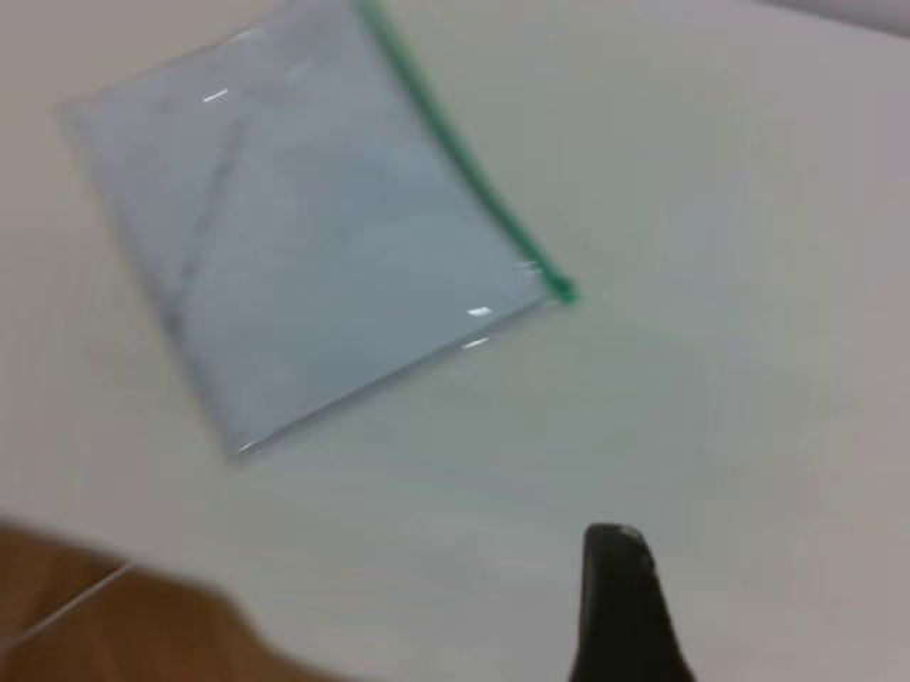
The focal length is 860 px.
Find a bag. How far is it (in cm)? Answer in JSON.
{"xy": [313, 229], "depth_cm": 57.9}
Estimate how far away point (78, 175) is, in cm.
59.3
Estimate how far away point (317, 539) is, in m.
0.473
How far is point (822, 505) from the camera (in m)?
0.501
